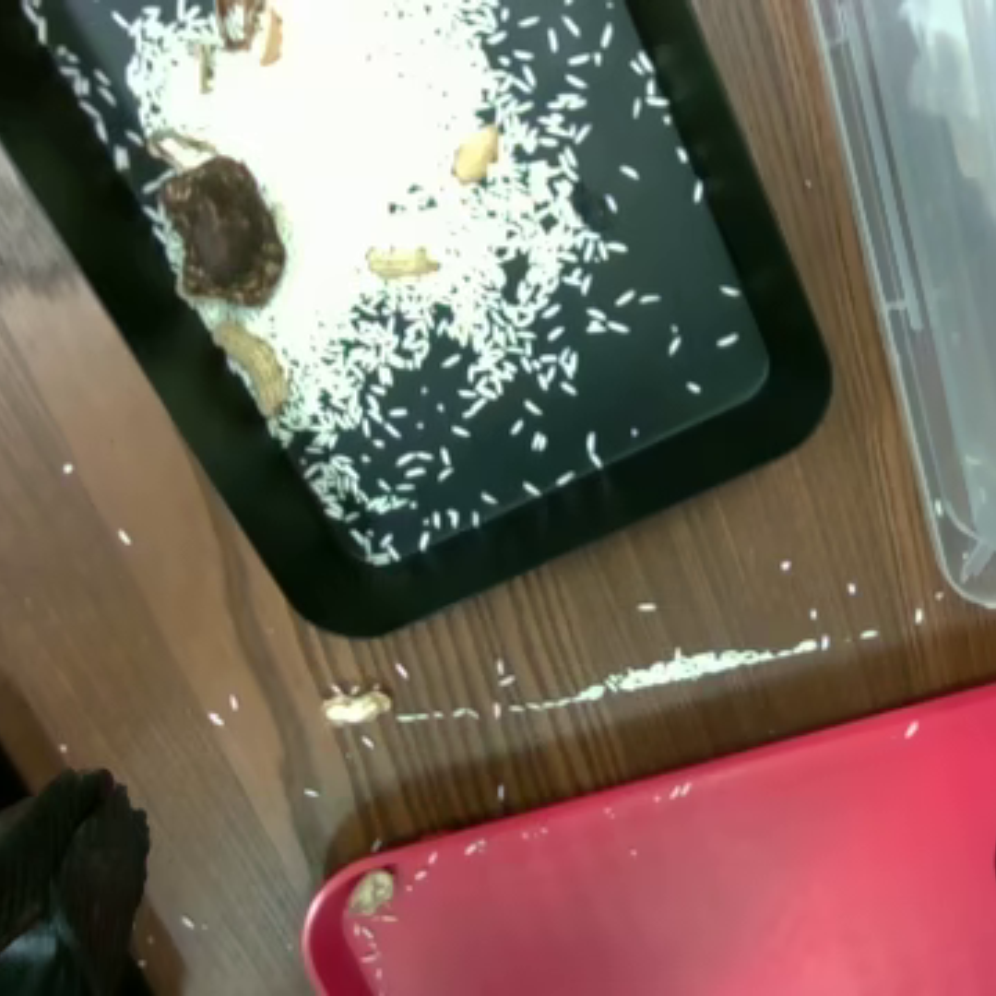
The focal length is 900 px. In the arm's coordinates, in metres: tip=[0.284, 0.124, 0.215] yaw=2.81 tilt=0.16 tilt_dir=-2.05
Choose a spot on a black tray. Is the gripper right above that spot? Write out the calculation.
Black tray: at (513, 416)
Spot straight below the gripper: (552, 406)
Error right in the image: about -0.014 m
Error up in the image: about -0.004 m
Image right, in the arm's axes = (cos(yaw), sin(yaw)) = (cos(2.81), sin(2.81)) = (-0.946, 0.326)
Image up, in the arm's axes = (-sin(yaw), cos(yaw)) = (-0.326, -0.946)
Move = error right * image right + error up * image up = -0.014 * (-0.946, 0.326) + (-0.004) * (-0.326, -0.946) = (0.015, -0.001) m
Target = tip + move = (0.284, 0.124) + (0.015, -0.001) = (0.299, 0.123) m
Length of the move = sqrt(0.015^2 + (-0.001)^2) = 0.015 m
Lined up (within 0.02 m)? 0.015 < 0.02, so yes
